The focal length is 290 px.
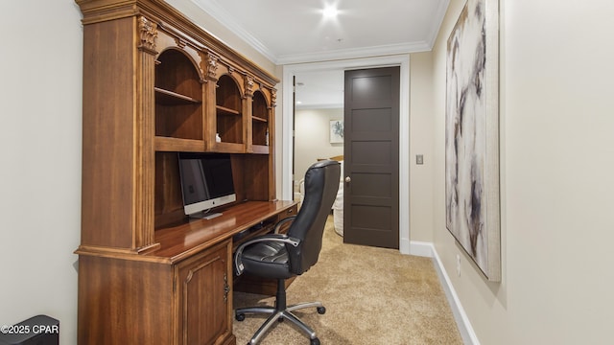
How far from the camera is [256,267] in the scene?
1905mm

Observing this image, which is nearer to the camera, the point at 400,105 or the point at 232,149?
the point at 232,149

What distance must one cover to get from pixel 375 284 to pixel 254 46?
117 inches

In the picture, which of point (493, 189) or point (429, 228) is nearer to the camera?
point (493, 189)

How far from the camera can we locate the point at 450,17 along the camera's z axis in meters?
2.45

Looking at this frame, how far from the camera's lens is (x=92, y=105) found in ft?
4.99

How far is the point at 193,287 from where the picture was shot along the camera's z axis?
1.49 meters

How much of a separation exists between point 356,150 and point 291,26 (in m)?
1.72

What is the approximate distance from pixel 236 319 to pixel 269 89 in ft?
6.90

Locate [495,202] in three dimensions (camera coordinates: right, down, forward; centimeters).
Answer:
(85, 14, 133)

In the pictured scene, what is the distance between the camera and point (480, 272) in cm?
160

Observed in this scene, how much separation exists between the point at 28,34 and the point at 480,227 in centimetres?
233

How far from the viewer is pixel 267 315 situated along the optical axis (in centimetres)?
223

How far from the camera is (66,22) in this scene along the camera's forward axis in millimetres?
1493

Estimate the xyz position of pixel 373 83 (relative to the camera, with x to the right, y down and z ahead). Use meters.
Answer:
(0.87, -1.16, 3.85)

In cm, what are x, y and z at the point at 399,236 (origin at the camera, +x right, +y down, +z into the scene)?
(119, 82, 378)

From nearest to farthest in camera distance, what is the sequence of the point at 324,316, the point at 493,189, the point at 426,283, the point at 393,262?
the point at 493,189, the point at 324,316, the point at 426,283, the point at 393,262

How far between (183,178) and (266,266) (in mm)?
837

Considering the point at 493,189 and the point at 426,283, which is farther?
the point at 426,283

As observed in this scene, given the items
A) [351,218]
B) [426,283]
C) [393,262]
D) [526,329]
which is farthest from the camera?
[351,218]

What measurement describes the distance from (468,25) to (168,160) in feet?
6.87

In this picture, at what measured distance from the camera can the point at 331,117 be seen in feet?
24.3

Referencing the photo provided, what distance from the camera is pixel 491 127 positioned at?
1.33 meters
